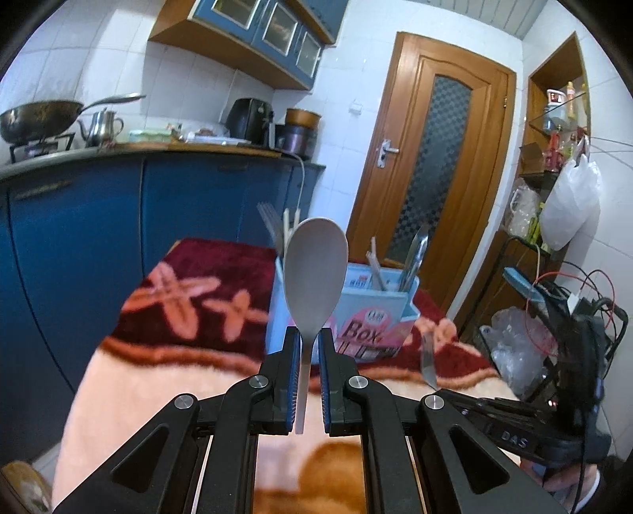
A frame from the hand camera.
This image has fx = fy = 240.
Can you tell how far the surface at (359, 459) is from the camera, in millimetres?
approx. 174 mm

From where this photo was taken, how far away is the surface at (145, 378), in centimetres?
approx. 19.0 cm

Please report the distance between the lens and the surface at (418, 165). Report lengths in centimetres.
approx. 126.8 cm

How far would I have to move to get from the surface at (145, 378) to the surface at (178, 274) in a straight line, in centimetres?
approx. 21.2 cm

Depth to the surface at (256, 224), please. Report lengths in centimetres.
approx. 112.8 cm

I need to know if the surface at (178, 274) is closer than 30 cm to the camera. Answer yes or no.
no

